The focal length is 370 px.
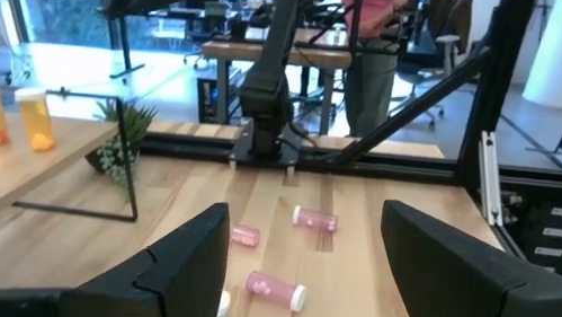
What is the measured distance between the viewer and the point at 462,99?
416.5 cm

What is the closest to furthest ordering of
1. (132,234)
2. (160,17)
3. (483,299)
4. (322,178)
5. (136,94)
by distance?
(483,299), (132,234), (322,178), (136,94), (160,17)

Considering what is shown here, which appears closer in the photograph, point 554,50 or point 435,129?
point 435,129

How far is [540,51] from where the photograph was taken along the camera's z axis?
3823 mm

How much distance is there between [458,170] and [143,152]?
1.921 feet

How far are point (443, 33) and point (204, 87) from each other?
2.314m

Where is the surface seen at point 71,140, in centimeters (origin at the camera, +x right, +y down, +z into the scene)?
(-23.1, -2.0, 39.3)

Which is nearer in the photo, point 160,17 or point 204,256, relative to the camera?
point 204,256

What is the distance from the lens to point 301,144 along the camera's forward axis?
0.728m

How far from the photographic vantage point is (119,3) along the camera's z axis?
336 mm

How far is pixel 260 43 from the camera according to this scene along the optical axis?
190.9 centimetres

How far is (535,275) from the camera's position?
6.3cm

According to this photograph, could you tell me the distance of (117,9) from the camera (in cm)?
33.5

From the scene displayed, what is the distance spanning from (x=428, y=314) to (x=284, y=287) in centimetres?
33.2

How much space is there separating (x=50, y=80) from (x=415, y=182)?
13.557 ft

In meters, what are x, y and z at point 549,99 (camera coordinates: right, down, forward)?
(2.757, -0.604, 3.785)

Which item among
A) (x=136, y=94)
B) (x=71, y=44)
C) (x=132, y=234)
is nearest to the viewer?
(x=132, y=234)

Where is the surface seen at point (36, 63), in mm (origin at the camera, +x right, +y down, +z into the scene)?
(-2928, -1132, 4239)

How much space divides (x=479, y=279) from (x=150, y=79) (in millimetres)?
4307

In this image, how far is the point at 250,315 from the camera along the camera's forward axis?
38.1cm

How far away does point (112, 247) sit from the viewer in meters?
0.460

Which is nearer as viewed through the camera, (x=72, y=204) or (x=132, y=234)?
(x=132, y=234)

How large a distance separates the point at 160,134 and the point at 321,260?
450 millimetres
